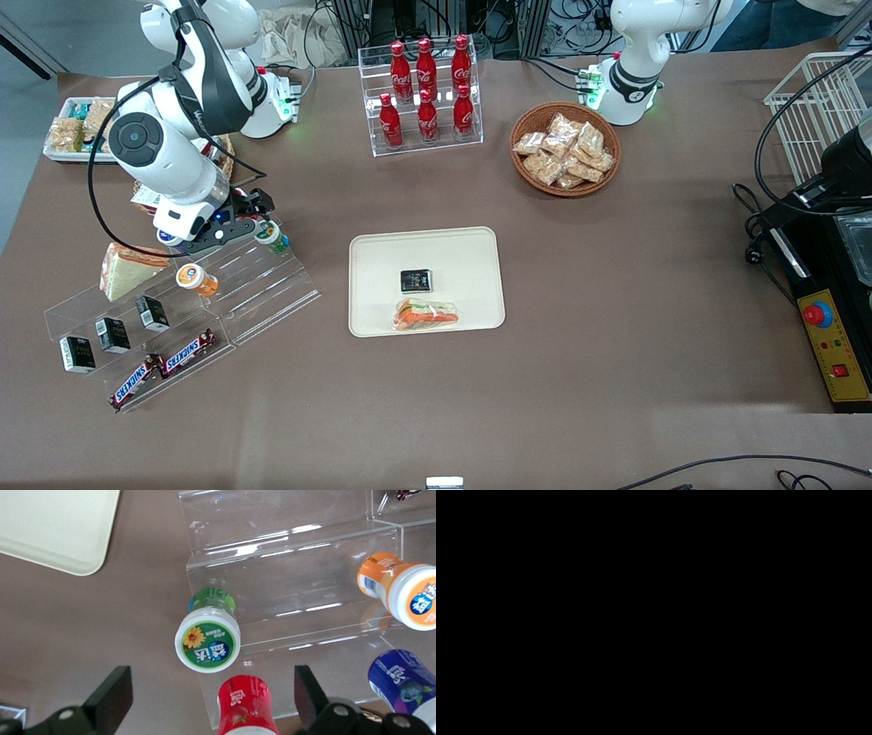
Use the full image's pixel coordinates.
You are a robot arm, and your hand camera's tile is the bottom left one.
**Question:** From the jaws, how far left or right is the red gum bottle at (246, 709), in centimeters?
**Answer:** Approximately 2.0 cm to the right.

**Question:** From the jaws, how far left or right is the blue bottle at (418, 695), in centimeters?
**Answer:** Approximately 14.7 cm to the right.

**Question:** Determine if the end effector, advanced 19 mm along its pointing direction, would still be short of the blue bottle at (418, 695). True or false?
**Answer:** True.

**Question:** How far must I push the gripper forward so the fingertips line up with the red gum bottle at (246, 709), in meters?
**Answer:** Roughly 0.057 m ahead of the tips.

